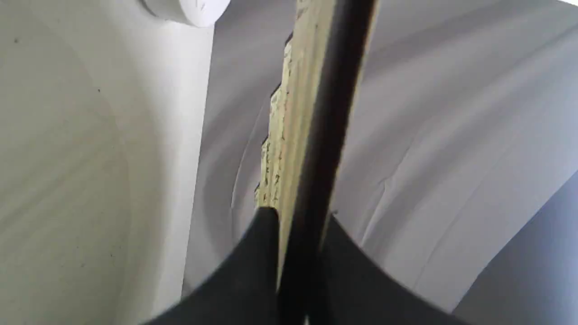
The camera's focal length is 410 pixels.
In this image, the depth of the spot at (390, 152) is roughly 4.4 ft.
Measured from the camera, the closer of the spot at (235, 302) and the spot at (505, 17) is the spot at (235, 302).
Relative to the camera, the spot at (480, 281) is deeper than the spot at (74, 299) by 4.1 ft.
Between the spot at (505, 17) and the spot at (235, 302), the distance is 4.2 ft.
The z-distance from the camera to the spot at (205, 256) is 5.7 ft.
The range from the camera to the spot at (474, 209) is 4.5 ft.
